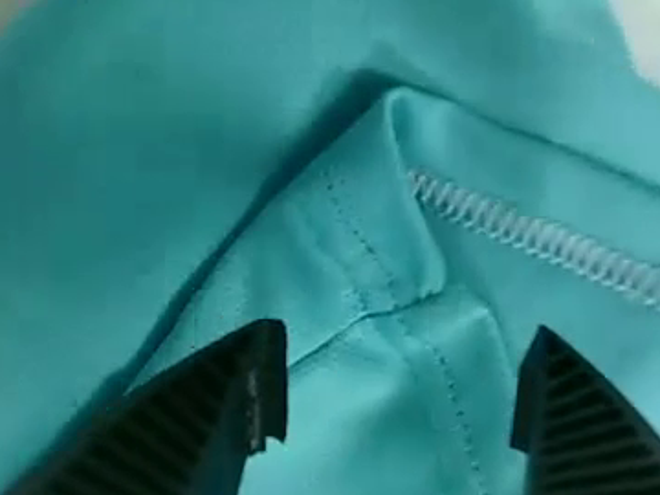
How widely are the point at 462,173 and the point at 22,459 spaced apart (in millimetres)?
94

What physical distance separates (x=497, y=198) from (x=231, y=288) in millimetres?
50

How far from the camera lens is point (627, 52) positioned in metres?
0.15

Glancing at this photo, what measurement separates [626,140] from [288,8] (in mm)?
66

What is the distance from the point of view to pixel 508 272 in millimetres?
150

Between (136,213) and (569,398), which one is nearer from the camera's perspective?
(569,398)

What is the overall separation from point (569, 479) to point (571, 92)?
0.08 meters

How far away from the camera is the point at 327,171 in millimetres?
145

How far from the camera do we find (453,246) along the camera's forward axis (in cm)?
15.0

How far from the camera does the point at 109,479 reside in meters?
0.10

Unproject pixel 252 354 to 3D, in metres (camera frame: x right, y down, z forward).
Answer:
(-0.011, 0.016, 0.122)

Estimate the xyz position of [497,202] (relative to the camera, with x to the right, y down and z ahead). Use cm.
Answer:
(3.0, -0.8, 14.9)

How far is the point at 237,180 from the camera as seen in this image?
0.490 ft

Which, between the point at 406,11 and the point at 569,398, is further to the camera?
the point at 406,11

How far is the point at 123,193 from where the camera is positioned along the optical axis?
0.481 feet

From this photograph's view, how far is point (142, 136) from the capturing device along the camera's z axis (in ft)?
0.48

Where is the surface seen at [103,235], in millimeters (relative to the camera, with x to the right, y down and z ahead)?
(-40, -2, 147)

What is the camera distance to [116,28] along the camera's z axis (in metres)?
0.14

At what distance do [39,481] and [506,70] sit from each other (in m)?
0.10

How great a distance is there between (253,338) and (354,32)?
0.06 metres
